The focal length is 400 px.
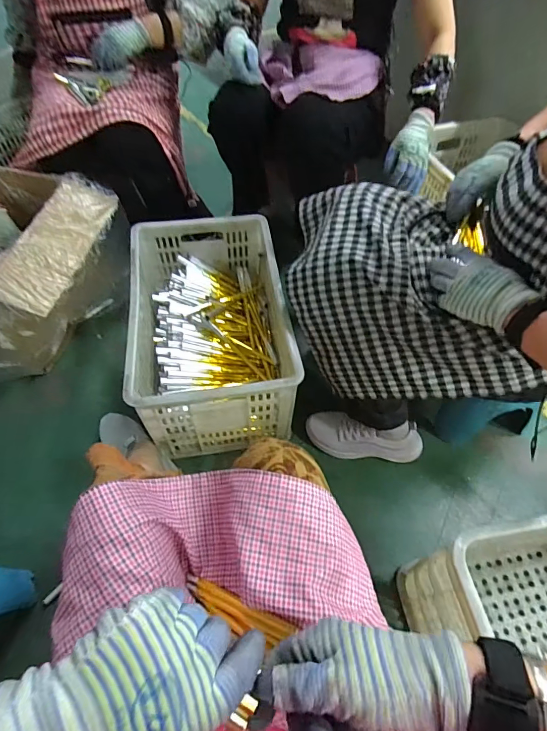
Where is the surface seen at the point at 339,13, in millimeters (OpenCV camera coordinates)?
(146, -777, 873)

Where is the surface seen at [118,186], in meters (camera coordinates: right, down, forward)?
(-0.413, -0.475, 1.057)

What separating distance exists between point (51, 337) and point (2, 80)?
997 mm

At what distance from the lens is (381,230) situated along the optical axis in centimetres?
65.3

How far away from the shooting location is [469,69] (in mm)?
1079

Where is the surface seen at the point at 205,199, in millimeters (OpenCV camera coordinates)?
(-263, -647, 1551)

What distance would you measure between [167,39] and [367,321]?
0.826 meters

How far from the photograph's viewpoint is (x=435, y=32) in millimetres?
854

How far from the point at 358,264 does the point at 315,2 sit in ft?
2.167

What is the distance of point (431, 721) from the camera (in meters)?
0.248

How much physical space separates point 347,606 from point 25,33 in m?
1.561

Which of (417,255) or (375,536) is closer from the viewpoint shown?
(417,255)

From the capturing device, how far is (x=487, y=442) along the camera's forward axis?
0.870 meters

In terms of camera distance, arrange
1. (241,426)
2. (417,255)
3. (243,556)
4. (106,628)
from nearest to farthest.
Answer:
(106,628), (243,556), (417,255), (241,426)

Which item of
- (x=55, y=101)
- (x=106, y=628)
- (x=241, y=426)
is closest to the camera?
(x=106, y=628)

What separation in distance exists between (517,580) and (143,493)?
0.715 m

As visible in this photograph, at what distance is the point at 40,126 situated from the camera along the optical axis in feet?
2.858

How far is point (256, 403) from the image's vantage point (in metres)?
0.737

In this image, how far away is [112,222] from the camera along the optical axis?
0.942 m

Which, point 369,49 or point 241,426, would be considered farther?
point 369,49

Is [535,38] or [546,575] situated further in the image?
[535,38]

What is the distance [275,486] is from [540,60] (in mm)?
1241

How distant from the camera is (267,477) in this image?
1.456ft
